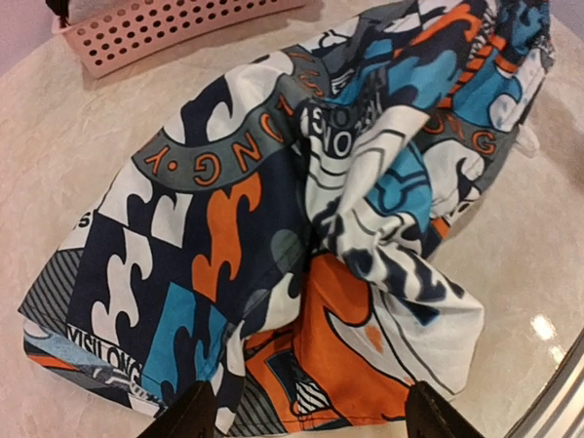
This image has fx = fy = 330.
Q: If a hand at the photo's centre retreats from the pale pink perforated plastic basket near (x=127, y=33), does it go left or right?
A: right
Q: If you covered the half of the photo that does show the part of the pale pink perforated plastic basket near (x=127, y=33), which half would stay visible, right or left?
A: right
